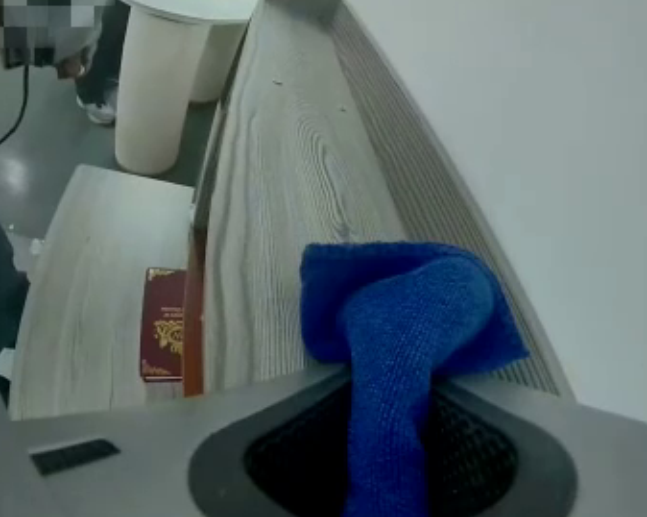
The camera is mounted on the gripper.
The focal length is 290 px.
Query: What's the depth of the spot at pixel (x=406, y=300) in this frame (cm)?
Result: 10
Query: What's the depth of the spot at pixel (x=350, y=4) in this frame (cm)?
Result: 38
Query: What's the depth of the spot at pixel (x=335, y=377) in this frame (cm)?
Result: 10
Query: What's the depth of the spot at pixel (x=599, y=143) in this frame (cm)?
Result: 10
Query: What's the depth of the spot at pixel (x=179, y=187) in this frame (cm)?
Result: 78
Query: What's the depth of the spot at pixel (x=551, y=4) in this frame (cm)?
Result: 11
